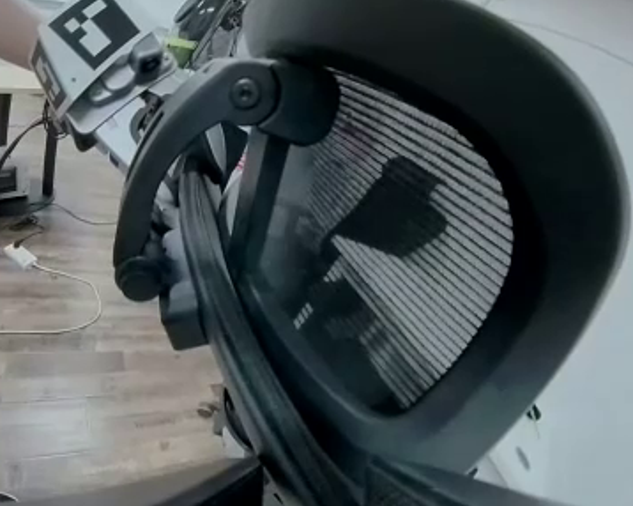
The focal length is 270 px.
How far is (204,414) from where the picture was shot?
2.648ft

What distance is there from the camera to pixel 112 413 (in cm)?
63.2

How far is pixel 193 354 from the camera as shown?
39.48 inches

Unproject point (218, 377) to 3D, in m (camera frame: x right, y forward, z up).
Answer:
(-0.413, 0.971, -0.500)

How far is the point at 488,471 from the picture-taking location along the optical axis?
1.229 feet

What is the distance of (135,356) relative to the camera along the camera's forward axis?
2.801 ft

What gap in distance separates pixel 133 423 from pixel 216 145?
0.90 meters

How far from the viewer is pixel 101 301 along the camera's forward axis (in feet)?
3.17

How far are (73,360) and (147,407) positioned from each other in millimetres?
336

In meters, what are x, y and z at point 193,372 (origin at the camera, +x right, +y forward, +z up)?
(-0.505, 0.935, -0.462)

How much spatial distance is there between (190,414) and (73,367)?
0.47 meters

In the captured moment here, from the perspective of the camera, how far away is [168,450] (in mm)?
635

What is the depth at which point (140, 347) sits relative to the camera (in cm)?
89.8

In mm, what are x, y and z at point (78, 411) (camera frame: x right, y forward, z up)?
(-775, 571, -453)

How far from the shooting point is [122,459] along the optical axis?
0.53 metres
